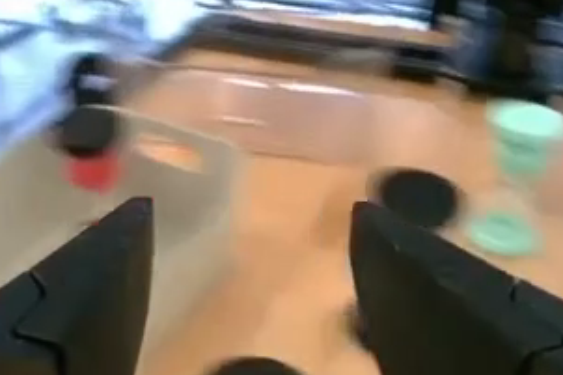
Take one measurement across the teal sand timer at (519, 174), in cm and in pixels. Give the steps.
Actual span ≈ 10.4 cm
Opposite edges: (506, 254), (532, 103)
Span in pixels = √((532 - 506)² + (254 - 103)²) = 153 px
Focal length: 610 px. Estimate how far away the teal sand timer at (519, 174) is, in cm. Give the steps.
Depth = focal length × actual span / span in pixels = 610 × 10.4 / 153 = 41.5 cm
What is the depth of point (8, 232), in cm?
40.7
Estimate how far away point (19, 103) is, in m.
2.613
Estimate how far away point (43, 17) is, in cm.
356.9
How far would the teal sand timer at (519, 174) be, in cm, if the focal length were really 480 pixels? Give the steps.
Depth = focal length × actual span / span in pixels = 480 × 10.4 / 153 = 32.6 cm
